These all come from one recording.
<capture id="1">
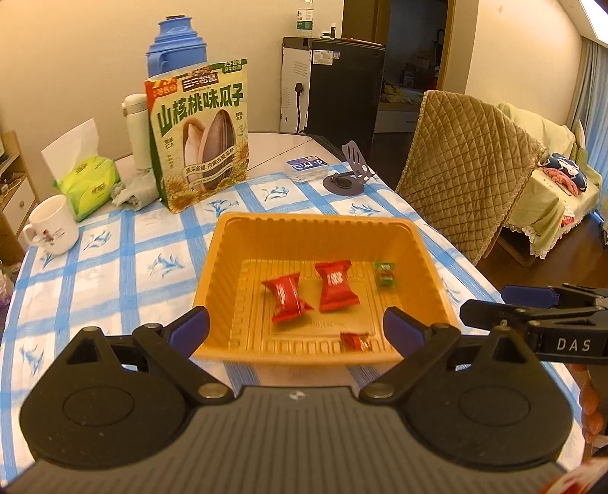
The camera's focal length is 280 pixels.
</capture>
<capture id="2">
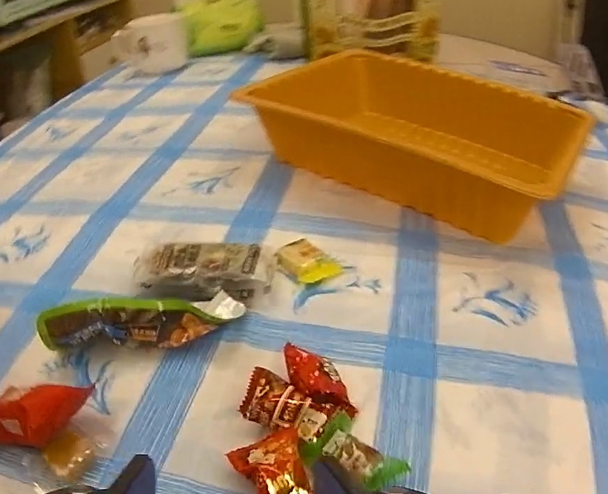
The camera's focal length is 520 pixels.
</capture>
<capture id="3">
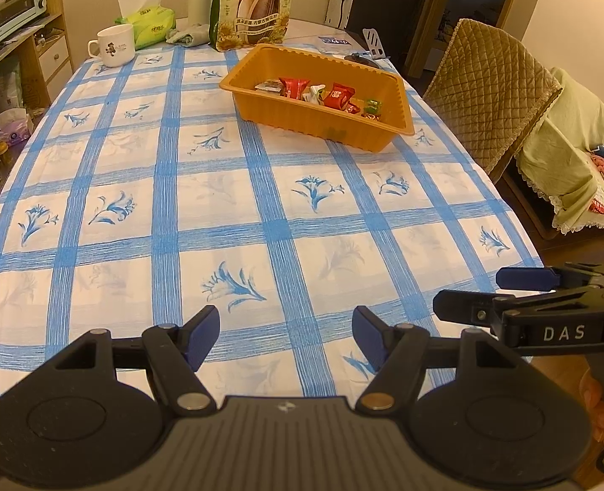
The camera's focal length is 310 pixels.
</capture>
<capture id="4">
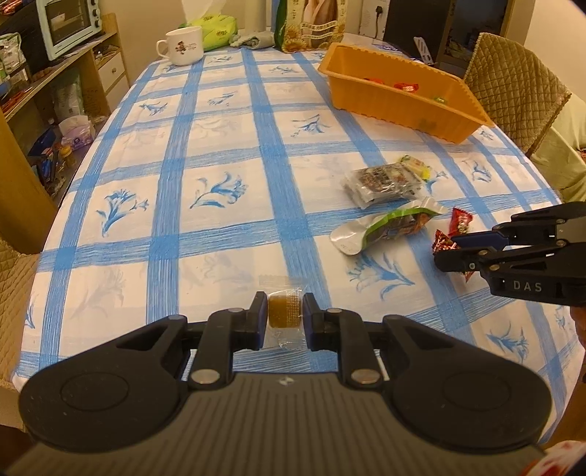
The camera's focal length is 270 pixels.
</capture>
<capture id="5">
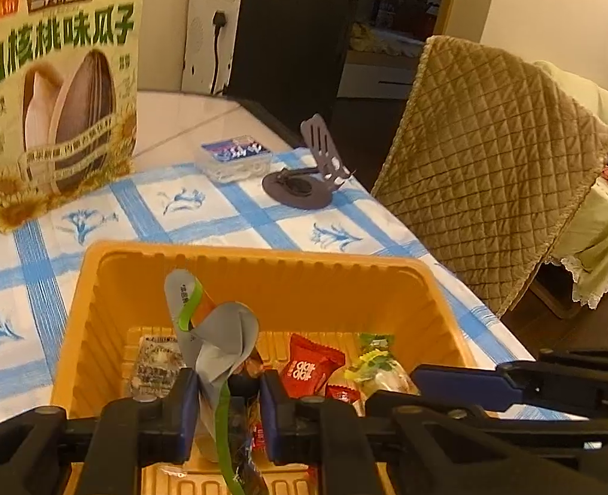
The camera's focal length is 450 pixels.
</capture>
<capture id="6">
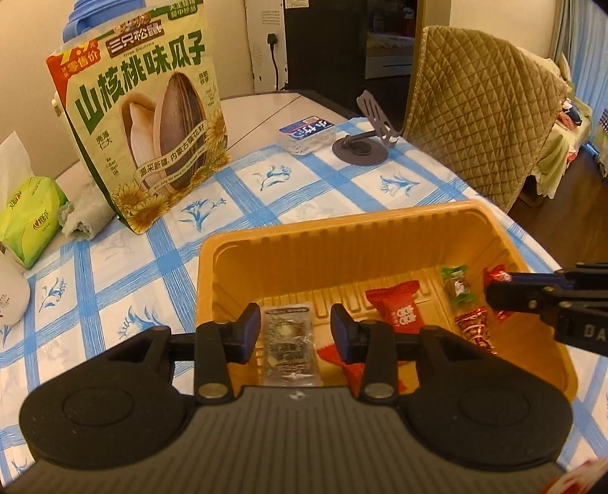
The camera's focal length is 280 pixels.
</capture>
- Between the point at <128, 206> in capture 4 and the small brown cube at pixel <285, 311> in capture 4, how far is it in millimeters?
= 210
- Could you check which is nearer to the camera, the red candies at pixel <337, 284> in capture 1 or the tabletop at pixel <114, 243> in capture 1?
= red candies
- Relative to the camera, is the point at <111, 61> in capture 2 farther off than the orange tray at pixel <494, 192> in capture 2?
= yes
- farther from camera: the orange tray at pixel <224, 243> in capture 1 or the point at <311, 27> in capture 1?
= point at <311, 27> in capture 1
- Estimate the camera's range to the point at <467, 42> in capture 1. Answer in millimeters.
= 1254
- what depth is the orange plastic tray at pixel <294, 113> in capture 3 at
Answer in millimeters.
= 401
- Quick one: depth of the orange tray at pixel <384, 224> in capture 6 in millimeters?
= 230
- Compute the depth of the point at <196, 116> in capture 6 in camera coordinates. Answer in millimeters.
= 313
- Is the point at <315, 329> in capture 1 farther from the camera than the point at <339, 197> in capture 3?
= no
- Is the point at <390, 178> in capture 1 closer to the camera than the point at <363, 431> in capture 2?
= no
